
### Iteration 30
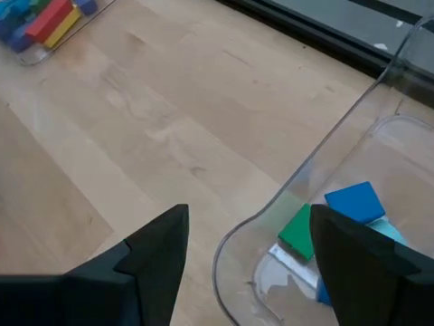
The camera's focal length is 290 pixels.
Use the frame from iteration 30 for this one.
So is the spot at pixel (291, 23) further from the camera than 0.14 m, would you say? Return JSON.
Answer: {"result": true}
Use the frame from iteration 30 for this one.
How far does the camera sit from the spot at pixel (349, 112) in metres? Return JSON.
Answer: {"result_m": 0.293}

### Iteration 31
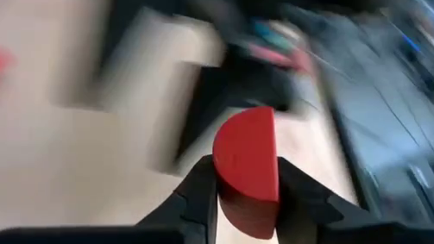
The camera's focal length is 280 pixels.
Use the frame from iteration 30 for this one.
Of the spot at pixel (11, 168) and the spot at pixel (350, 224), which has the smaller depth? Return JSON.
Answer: {"result": "spot at pixel (350, 224)"}
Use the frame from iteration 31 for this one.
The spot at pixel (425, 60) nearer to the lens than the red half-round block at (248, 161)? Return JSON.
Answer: {"result": false}
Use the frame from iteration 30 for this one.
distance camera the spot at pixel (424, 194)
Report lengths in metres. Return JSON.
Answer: {"result_m": 0.248}
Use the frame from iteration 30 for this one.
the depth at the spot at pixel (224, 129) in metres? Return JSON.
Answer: {"result_m": 0.316}
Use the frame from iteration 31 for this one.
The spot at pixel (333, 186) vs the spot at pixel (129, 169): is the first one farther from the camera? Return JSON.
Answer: {"result": true}
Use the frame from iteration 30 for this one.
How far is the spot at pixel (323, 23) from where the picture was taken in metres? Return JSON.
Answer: {"result_m": 0.330}
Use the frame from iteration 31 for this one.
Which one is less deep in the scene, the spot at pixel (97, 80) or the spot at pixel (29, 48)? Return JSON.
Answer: {"result": "spot at pixel (97, 80)"}
